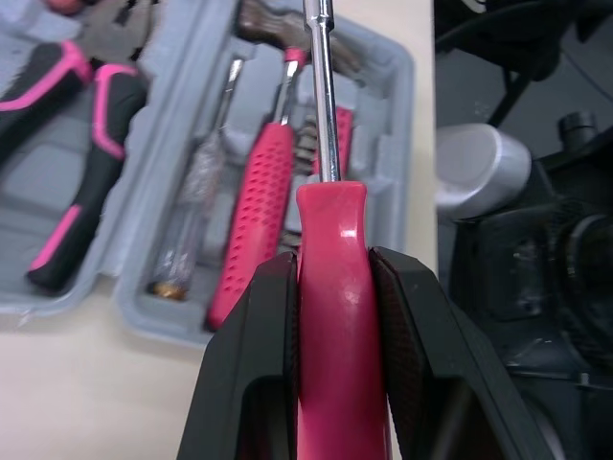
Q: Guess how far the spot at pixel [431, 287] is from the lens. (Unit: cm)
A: Roughly 7.3 cm.
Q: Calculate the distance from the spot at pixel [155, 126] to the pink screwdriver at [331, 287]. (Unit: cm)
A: It comes to 13.1 cm.
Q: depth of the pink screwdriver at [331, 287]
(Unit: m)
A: Close to 0.084 m.
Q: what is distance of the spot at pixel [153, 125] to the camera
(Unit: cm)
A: Roughly 17.3 cm.
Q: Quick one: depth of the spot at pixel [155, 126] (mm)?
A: Looks like 173 mm.
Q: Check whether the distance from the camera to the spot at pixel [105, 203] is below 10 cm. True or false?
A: False.
